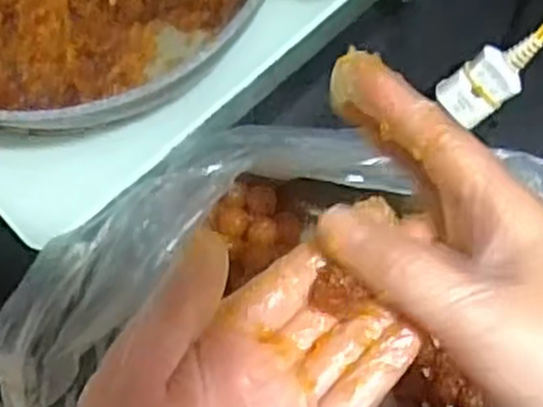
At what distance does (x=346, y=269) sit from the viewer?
0.923 ft

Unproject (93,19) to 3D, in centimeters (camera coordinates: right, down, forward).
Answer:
(-10.4, -10.6, 50.1)

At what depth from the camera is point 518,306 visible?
26.6 cm

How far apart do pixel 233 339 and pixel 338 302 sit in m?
0.040

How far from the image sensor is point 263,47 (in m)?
0.526

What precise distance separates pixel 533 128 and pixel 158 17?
263 mm

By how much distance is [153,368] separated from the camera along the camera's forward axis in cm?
26.2

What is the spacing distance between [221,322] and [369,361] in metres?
0.055

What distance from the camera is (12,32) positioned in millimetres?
481

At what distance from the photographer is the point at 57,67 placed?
1.594ft

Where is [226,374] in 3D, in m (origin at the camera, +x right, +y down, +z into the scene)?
(-0.016, 0.060, 0.283)

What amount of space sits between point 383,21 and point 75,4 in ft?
0.700

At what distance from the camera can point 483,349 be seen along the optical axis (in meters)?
0.263

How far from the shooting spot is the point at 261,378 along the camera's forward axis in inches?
11.09

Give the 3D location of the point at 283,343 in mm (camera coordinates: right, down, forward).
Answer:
(4, 51, 291)

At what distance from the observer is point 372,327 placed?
29.1 cm
